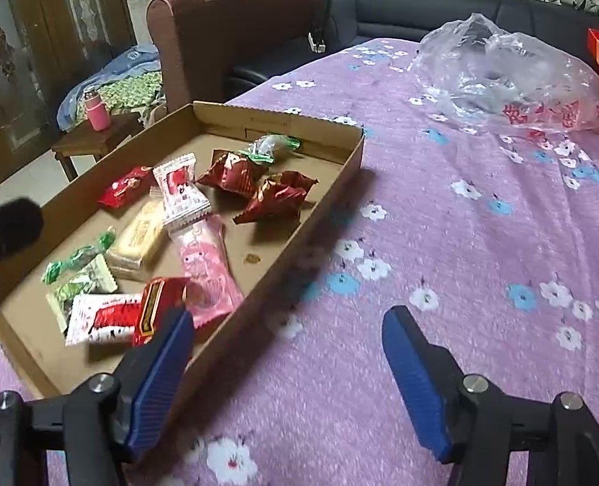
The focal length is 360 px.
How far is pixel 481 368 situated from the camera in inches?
6.82

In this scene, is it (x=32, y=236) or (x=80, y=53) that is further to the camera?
(x=80, y=53)

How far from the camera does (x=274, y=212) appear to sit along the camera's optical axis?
9.74 inches

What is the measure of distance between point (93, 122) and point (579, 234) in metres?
1.50

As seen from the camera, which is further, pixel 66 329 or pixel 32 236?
pixel 66 329

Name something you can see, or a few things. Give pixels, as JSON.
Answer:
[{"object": "crumpled clear plastic bag", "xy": [506, 77]}]

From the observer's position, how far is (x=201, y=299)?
0.665ft

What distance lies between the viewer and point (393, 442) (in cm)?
15.2

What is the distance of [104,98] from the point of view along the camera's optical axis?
5.706 ft

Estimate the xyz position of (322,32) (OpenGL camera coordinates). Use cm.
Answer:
(12.0, 100.6, -149.2)

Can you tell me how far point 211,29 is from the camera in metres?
1.20

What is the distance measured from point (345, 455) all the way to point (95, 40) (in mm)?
3417

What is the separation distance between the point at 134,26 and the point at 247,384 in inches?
138.65

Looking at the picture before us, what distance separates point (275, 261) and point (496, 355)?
142 millimetres

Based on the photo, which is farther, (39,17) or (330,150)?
(39,17)

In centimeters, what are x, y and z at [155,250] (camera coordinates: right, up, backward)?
(-10.4, -0.6, -24.2)

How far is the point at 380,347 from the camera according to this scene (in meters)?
0.19

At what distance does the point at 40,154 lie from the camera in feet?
7.83
